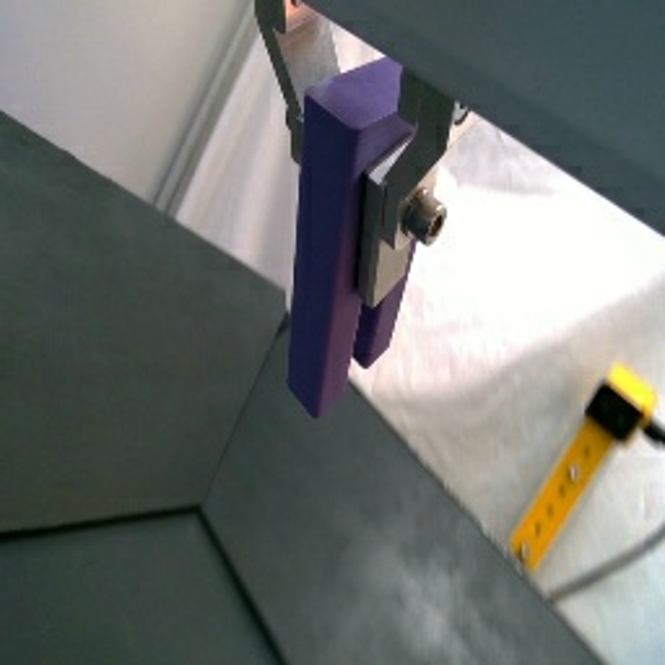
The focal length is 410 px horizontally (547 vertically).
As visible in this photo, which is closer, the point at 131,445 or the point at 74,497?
the point at 74,497

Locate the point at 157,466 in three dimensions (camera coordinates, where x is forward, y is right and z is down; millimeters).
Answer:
(354, -146, 86)

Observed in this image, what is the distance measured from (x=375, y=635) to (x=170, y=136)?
2.527 feet

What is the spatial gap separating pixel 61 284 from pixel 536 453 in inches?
19.36

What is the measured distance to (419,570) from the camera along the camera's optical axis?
372 millimetres

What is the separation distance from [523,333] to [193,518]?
39.4 centimetres

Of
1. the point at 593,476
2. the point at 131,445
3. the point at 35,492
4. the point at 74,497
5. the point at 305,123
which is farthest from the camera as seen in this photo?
the point at 593,476

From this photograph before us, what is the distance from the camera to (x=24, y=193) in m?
0.28

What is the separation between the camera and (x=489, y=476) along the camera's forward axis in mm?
488

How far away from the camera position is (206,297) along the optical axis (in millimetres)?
423

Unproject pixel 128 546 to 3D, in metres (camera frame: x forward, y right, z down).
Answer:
(0.317, -0.154, 0.125)

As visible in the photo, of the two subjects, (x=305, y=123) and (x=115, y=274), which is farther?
(x=115, y=274)

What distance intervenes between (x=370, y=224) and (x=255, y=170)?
698 mm

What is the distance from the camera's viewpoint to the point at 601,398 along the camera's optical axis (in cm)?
39.3

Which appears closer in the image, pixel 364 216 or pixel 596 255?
pixel 364 216

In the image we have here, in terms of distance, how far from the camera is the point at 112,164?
75.4 centimetres

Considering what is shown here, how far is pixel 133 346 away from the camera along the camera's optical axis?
0.34 meters

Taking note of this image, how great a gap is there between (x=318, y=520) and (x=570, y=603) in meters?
0.29

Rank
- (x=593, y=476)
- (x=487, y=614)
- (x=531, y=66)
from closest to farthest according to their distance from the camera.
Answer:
(x=531, y=66) < (x=487, y=614) < (x=593, y=476)

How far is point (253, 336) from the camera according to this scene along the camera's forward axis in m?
0.49

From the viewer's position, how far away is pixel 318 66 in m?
0.12

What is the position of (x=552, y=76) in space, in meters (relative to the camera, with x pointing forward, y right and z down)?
(0.062, 0.035, -0.030)

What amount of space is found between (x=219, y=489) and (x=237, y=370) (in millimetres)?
100
